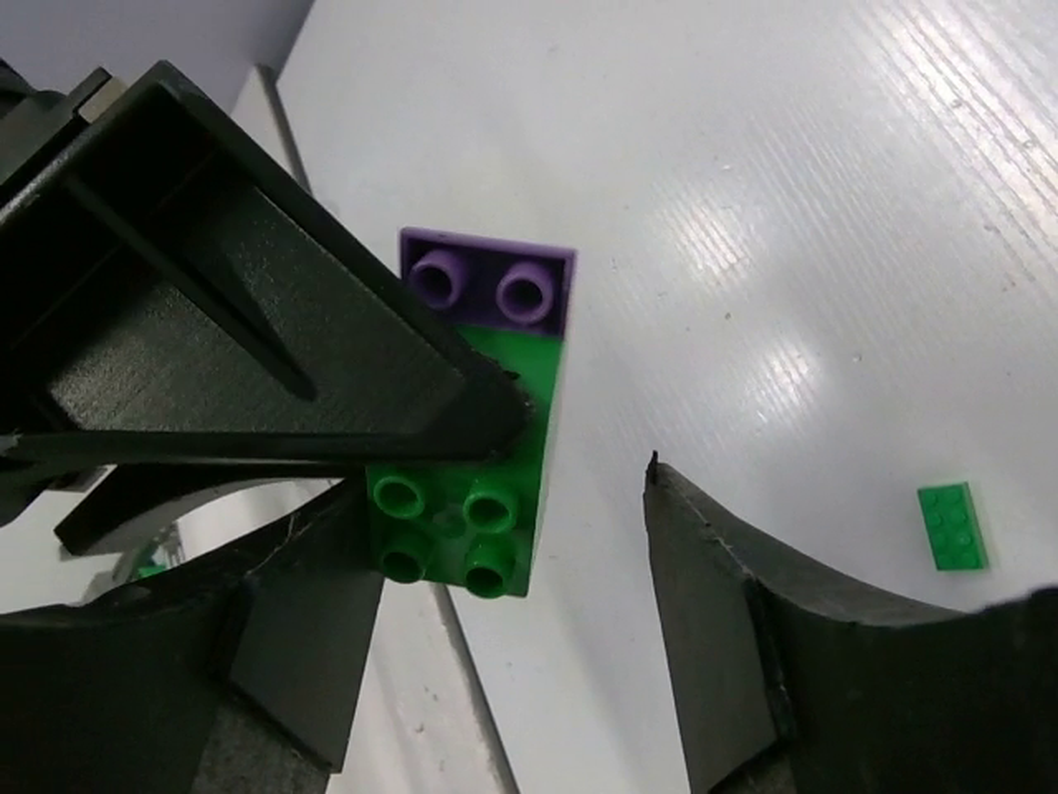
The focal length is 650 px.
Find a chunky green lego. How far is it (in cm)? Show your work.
Position in the image: (949, 516)
Edges: (941, 486), (963, 570)
Size in the image = √((963 − 941)² + (570 − 486)²) = 87 px
True size ≈ 3.1 cm
Distance from the camera = focal length × true size ÷ size in the image = 650 × 3.1 ÷ 87 = 23.2 cm
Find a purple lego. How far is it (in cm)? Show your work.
Position in the image: (486, 282)
Edges: (401, 270), (568, 293)
Size in the image = √((568 − 401)² + (293 − 270)²) = 169 px
True size ≈ 2.9 cm
Distance from the camera = focal length × true size ÷ size in the image = 650 × 2.9 ÷ 169 = 11.2 cm
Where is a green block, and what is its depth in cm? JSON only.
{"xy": [450, 525], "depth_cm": 11.9}
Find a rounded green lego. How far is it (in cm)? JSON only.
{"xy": [399, 495], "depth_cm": 11.7}
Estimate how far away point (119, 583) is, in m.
0.981
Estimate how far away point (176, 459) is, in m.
0.101
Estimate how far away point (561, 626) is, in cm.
39.1
